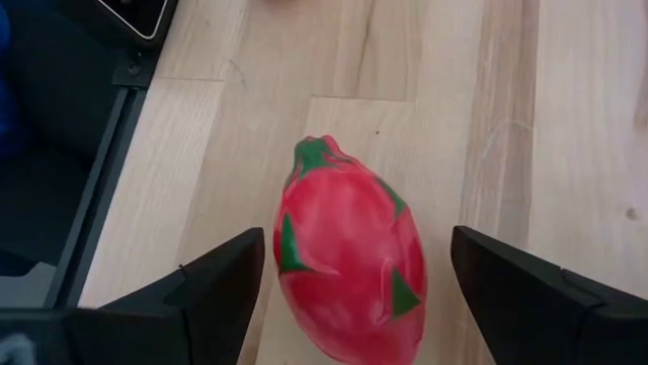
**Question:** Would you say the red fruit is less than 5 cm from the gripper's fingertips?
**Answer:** Yes

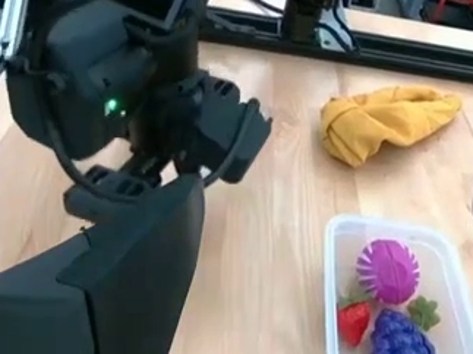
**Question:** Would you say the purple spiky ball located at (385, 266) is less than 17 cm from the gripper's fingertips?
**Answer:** No

